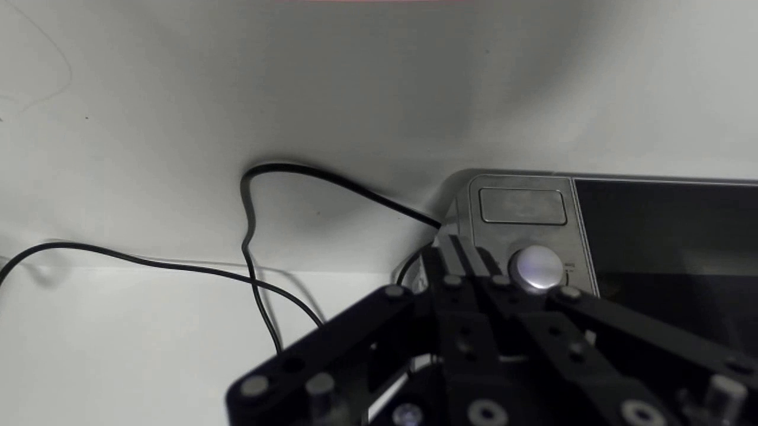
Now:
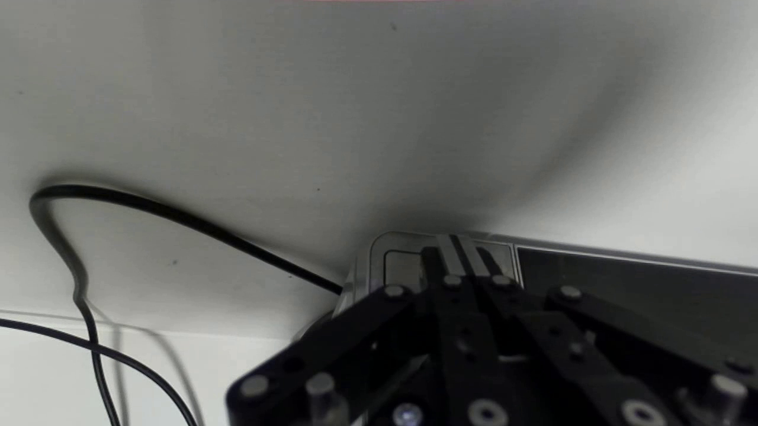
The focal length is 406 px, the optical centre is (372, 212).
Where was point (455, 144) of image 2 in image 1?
[527, 111]
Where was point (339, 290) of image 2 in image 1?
[438, 225]
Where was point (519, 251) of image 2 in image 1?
[576, 182]
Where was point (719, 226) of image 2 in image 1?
[741, 147]
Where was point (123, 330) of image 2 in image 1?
[264, 272]
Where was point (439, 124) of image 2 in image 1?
[516, 100]
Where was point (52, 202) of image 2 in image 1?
[254, 178]
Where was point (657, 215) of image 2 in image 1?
[686, 144]
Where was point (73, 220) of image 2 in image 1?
[261, 189]
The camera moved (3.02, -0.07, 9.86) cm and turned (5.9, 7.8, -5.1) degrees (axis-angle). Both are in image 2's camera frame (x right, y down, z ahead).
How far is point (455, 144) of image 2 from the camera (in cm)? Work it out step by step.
Match in image 1: (527, 111)
Lens distortion: small
With the camera's turn undone = (527, 111) rotated by (-5.9, -7.8, 5.1) degrees = (470, 169)
Disparity in y = 169 - 144 = 25 px
Pixels from centre = 169 - 212 = -43 px
Depth = (focal length * move down - pixels from centre * move ahead) / disparity = (406 * (-0.07) - (-43) * 9.86) / 25 = (-28.42 - (-423.98)) / 25 = 395.56 / 25 = 15.8 cm
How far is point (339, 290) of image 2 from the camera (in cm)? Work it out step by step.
Match in image 1: (438, 225)
Lens distortion: small
With the camera's turn undone = (438, 225) rotated by (-5.9, -7.8, 5.1) degrees = (379, 270)
Disparity in x = 379 - 339 = 40 px
Pixels from centre = 379 - 372 = 7 px
Depth = (focal length * move right - pixels from centre * move ahead) / disparity = (406 * 3.02 - 7 * 9.86) / 40 = (1226.12 - 69.02) / 40 = 1157.1 / 40 = 28.9 cm
